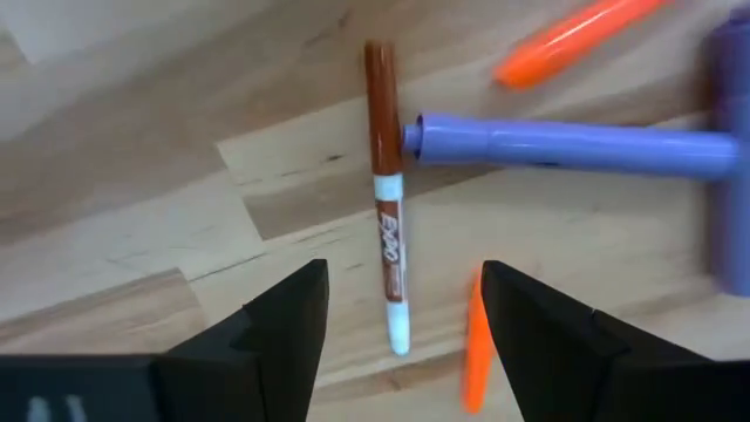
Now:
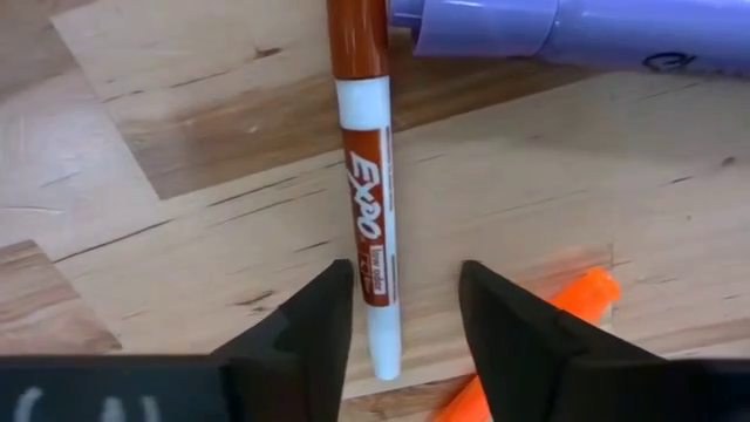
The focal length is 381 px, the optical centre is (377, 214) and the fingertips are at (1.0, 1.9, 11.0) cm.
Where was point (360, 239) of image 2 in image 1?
[385, 261]
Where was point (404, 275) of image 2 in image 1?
[412, 283]
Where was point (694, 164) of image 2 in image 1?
[576, 212]
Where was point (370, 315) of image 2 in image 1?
[389, 310]
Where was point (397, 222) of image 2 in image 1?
[407, 250]
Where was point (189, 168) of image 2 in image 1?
[283, 221]
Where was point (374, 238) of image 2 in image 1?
[394, 260]
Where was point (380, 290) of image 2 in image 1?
[397, 292]
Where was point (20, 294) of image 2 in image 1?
[163, 304]
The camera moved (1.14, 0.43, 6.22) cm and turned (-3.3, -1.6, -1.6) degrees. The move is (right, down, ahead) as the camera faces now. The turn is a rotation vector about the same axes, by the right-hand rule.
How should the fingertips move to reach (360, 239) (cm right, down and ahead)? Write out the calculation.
In image 1: (385, 261)
Lens distortion: small
With the camera's turn undone = (385, 261) rotated by (3.3, 1.6, 1.6) degrees = (395, 239)
Disparity in x = 395 - 360 = 35 px
Pixels from centre = 395 - 377 = 18 px
Depth = (focal length * move right - pixels from centre * move ahead) / disparity = (381 * 1.14 - 18 * 6.22) / 35 = (434.34 - 111.96) / 35 = 322.38 / 35 = 9.2 cm
Right of the camera = (x - centre x) * depth / focal length = (360 - 377) * 9.2 / 381 = -0.4 cm
Down from the camera = (y - centre y) * depth / focal length = (239 - 214) * 9.2 / 381 = 0.6 cm
Offset = (right, down, depth) - fingertips = (-0.4, 0.6, 9.2) - (1.0, 1.9, 11.0) = (-1.4, -1.3, -1.8) cm
Between the fingers? no
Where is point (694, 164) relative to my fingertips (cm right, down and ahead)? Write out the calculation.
In image 1: (576, 212)
Lens distortion: small
With the camera's turn undone = (576, 212) rotated by (3.3, 1.6, 1.6) degrees = (590, 196)
Disparity in x = 590 - 694 = -104 px
Pixels from centre = 590 - 377 = 213 px
Depth = (focal length * move right - pixels from centre * move ahead) / disparity = (381 * 1.14 - 213 * 6.22) / (-104) = (434.34 - 1324.86) / (-104) = -890.52 / (-104) = 8.6 cm
Right of the camera = (x - centre x) * depth / focal length = (694 - 377) * 8.6 / 381 = 7.2 cm
Down from the camera = (y - centre y) * depth / focal length = (164 - 214) * 8.6 / 381 = -1.1 cm
Offset = (right, down, depth) - fingertips = (7.2, -1.1, 8.6) - (1.0, 1.9, 11.0) = (6.2, -3.0, -2.4) cm
Between the fingers? no
